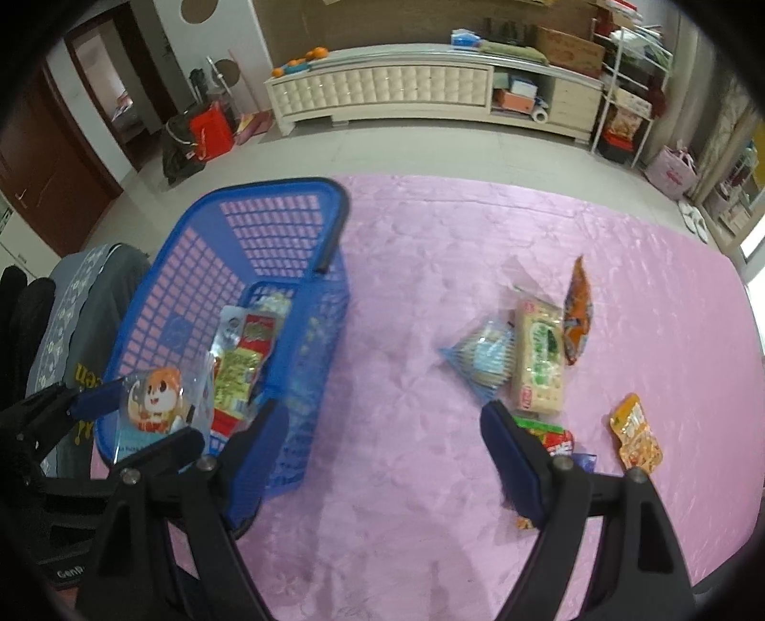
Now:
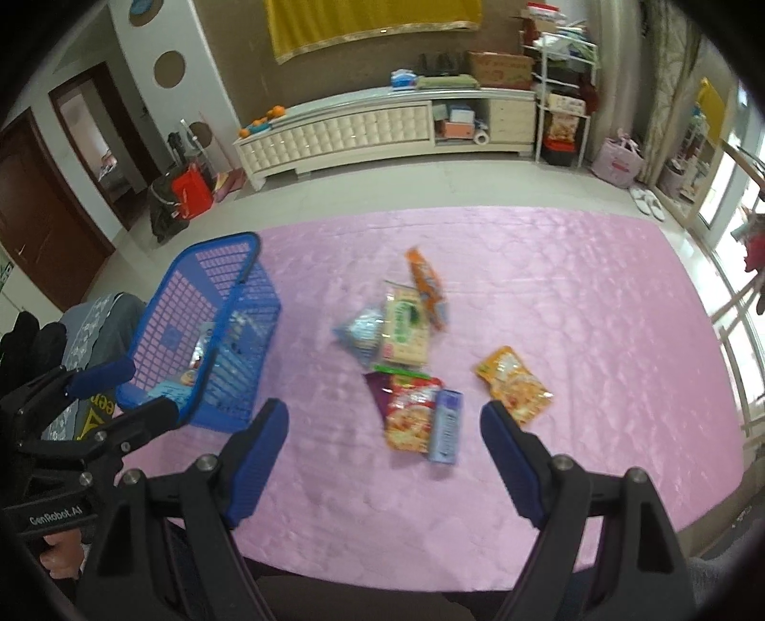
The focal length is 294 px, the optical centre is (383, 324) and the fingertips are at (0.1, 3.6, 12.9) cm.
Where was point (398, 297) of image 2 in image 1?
[534, 316]
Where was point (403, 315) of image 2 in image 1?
[541, 343]
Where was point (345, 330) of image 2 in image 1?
[457, 354]
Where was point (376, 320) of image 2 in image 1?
[503, 345]
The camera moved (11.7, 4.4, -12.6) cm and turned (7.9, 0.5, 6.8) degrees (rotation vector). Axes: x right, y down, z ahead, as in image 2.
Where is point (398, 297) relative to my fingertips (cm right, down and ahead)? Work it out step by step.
Same point in image 1: (534, 316)
Lens distortion: too large to triangulate
Estimated depth ≈ 37.1 cm
Right of the camera = (x − centre x) × depth / focal length = (398 − 383) × 37.1 / 294 = 1.9 cm
Down from the camera = (y − centre y) × depth / focal length = (297 − 324) × 37.1 / 294 = -3.4 cm
From the fingertips = (right, down, depth) − fingertips = (1.9, -3.4, 37.1) − (0.1, 3.6, 12.9) = (1.8, -7.0, 24.2) cm
Between the fingers? no
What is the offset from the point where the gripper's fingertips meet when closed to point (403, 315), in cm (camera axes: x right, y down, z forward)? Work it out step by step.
Same point in image 1: (541, 343)
Lens distortion: too large to triangulate
Estimated depth ≈ 35.9 cm
Right of the camera = (x − centre x) × depth / focal length = (403 − 383) × 35.9 / 294 = 2.4 cm
Down from the camera = (y − centre y) × depth / focal length = (315 − 324) × 35.9 / 294 = -1.1 cm
From the fingertips = (right, down, depth) − fingertips = (2.4, -1.1, 35.9) − (0.1, 3.6, 12.9) = (2.3, -4.7, 23.0) cm
Between the fingers? no
